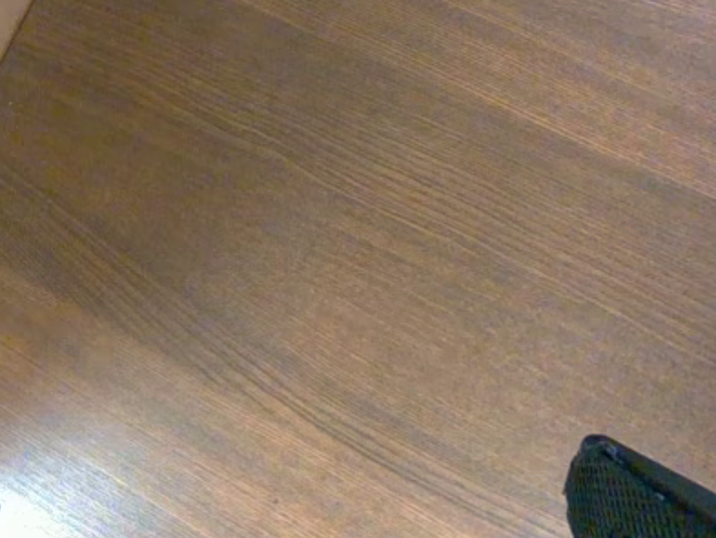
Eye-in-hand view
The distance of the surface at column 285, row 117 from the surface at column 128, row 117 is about 13 cm.
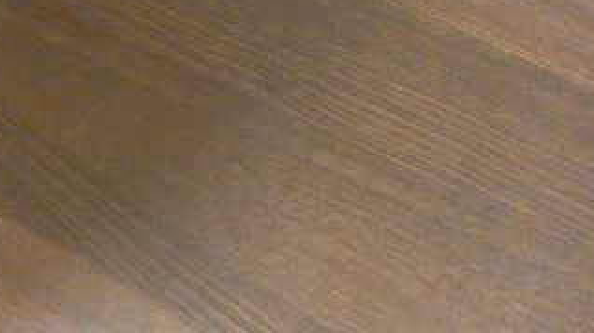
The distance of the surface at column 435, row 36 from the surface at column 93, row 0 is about 28 cm.
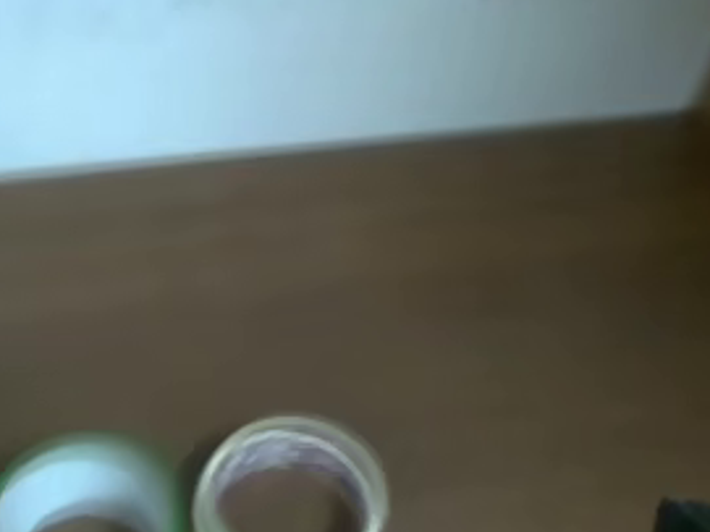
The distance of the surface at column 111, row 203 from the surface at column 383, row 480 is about 29 cm.
